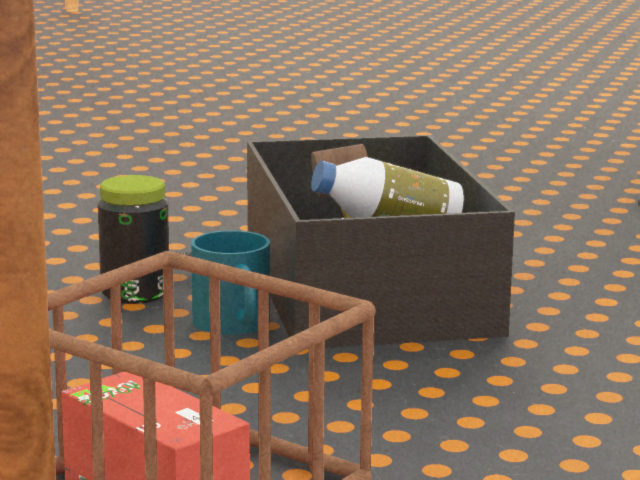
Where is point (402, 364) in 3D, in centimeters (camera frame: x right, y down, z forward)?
(7.2, 10.9, 134.6)

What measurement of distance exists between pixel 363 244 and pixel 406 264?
45mm

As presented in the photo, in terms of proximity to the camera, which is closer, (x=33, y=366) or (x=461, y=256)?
(x=33, y=366)

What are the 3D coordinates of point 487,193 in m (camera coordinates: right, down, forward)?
(0.158, -0.044, 1.444)

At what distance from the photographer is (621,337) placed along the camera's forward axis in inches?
55.70

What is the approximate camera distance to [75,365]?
1336 mm

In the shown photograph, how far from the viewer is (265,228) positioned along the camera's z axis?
1.521 m

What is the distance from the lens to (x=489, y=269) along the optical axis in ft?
4.559

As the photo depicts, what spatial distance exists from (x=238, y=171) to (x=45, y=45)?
974mm

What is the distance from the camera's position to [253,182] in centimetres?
158.9

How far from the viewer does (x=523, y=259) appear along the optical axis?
1.634 m

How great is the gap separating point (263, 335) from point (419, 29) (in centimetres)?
196.1

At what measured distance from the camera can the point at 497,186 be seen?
6.278 feet

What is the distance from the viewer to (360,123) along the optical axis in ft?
7.343

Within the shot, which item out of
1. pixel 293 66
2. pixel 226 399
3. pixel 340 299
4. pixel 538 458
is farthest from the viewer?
pixel 293 66

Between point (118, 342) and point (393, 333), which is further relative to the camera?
point (393, 333)

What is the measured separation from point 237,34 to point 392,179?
1557 mm
